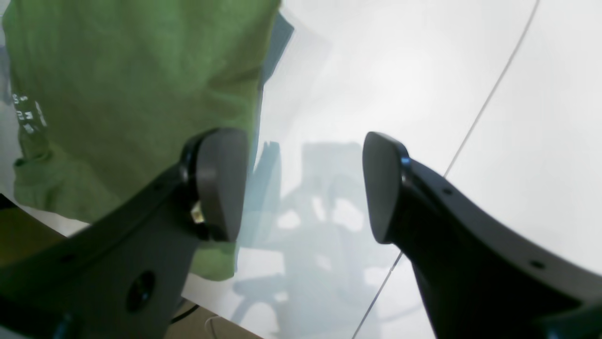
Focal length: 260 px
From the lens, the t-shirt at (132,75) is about 20.4cm away.
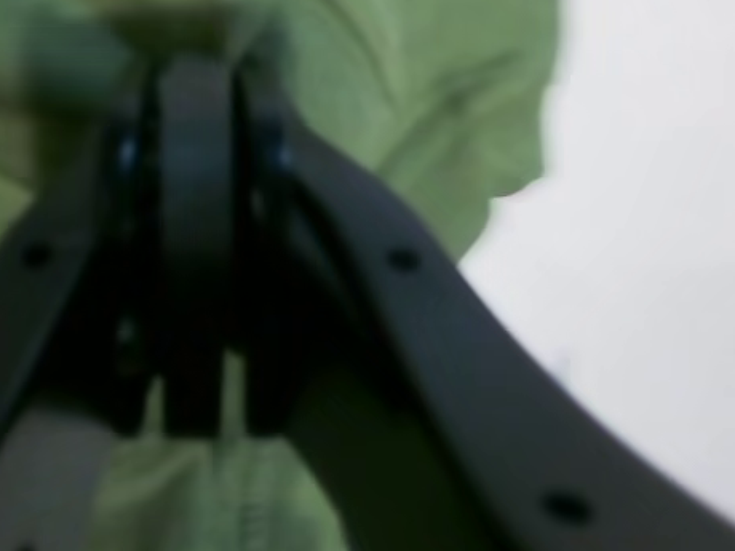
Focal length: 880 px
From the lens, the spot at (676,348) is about 22.8cm away.
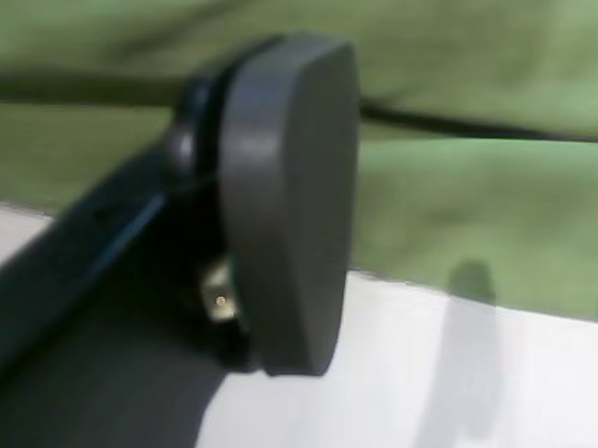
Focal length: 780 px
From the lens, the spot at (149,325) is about 8.7cm away.
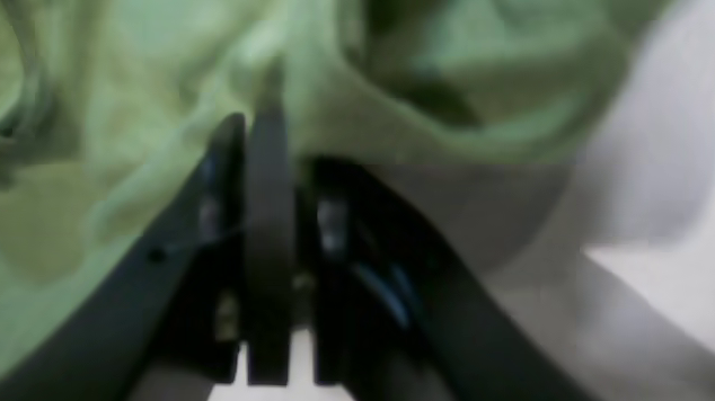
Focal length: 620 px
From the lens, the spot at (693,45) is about 11.9cm away.
